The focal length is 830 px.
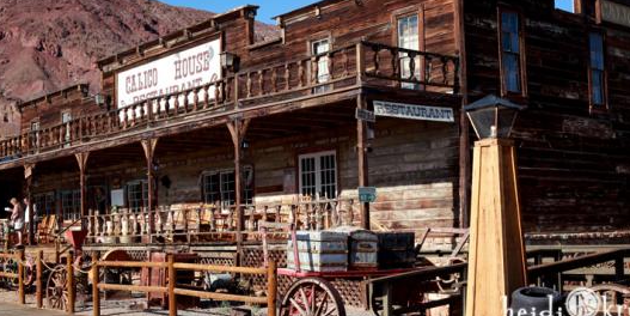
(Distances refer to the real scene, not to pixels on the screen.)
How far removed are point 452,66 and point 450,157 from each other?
6.28ft

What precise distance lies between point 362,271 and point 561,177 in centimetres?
903

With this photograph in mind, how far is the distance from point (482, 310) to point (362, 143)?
327 inches

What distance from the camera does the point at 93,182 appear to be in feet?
101

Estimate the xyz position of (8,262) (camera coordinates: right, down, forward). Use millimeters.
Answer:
(-7929, 2711, 21401)

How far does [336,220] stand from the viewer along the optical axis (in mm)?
16505

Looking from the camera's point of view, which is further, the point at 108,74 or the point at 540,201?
the point at 108,74

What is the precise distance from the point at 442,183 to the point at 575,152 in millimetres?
4146

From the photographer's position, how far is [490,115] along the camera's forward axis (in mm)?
7142

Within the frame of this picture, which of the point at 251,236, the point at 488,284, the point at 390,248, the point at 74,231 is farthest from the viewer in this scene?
the point at 251,236

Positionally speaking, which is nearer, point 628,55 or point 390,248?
point 390,248

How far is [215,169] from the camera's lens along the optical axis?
24.3 metres

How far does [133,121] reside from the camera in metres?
22.7

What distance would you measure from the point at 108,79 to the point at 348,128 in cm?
1321

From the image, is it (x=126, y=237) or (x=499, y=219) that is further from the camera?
(x=126, y=237)

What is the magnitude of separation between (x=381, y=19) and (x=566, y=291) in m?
10.1

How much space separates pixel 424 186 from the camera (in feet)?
58.3

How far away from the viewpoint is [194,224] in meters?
22.3

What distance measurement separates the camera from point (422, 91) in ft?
53.9

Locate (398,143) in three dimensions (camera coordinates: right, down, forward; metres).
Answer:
(1.85, -0.33, 18.45)

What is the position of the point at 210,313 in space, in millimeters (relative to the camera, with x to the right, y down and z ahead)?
(-1790, 2664, 14319)

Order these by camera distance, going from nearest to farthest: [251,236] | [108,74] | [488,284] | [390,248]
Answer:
[488,284]
[390,248]
[251,236]
[108,74]

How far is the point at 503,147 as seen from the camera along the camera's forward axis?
710cm
